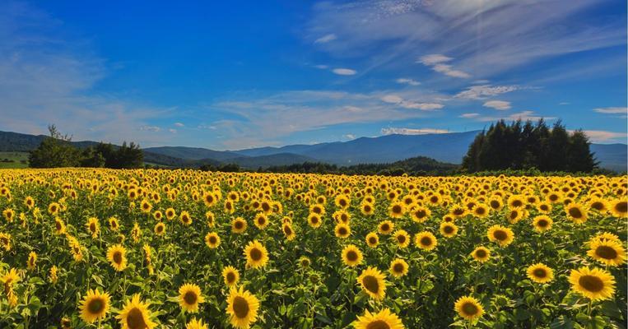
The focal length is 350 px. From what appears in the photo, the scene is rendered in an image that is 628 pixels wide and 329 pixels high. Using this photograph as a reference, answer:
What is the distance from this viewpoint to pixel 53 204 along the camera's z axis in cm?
767

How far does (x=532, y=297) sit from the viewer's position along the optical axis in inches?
156

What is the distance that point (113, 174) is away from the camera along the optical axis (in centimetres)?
1855

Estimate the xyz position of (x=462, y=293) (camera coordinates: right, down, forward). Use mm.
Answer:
(2222, 1932, 5180)

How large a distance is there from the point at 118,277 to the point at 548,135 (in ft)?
303

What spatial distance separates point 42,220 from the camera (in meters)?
6.84

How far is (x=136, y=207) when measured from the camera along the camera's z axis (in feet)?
29.4

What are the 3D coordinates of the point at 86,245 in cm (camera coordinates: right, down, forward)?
(-371, 132, 562)

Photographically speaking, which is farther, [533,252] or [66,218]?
[66,218]

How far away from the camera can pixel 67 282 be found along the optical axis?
14.7 feet

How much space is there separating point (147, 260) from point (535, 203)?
25.3 feet

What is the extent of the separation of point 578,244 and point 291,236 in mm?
4542

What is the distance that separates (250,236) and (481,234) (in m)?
4.37

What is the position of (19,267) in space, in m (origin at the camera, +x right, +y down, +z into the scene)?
(-4.45, 1.56, 5.22)

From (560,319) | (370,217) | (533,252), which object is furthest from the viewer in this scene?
(370,217)

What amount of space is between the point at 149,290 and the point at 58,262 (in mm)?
1953

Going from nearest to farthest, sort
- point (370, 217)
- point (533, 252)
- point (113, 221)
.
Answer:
point (533, 252) < point (113, 221) < point (370, 217)

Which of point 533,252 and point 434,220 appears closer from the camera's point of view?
point 533,252

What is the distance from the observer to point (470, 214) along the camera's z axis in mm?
6930

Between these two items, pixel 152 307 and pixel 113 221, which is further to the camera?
pixel 113 221

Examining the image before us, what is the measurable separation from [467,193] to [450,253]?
17.2ft

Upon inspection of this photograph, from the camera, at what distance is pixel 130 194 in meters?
9.83

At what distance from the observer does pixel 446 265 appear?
17.7 feet
